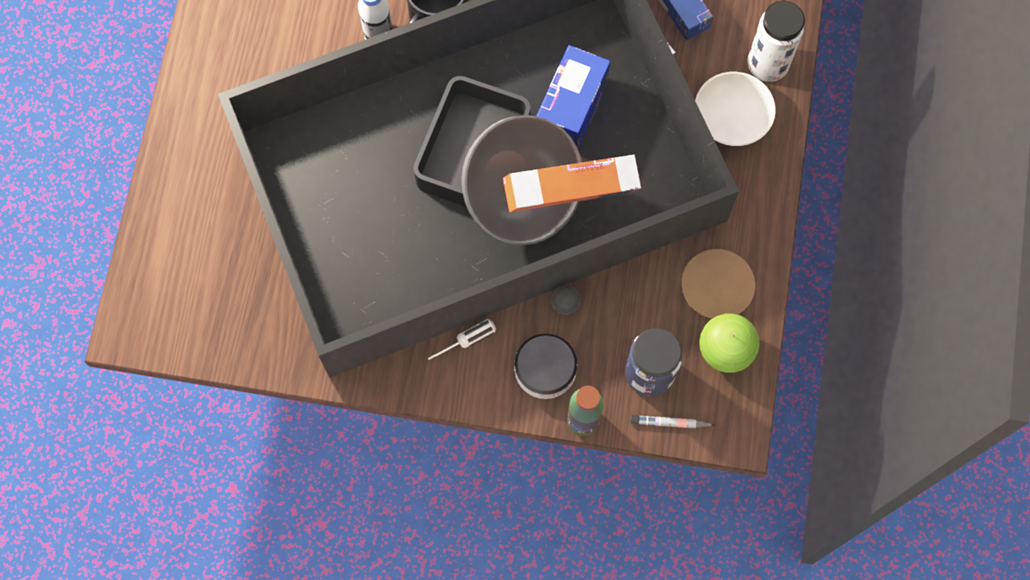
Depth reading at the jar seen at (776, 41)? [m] 2.10 m
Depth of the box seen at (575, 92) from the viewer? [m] 2.13 m
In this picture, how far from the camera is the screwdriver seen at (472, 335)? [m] 2.09 m
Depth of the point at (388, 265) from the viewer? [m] 2.14 m
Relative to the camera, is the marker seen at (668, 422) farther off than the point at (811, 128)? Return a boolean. false
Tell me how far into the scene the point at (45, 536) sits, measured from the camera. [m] 2.69 m
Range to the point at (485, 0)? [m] 2.13 m
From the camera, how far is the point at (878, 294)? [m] 2.36 m
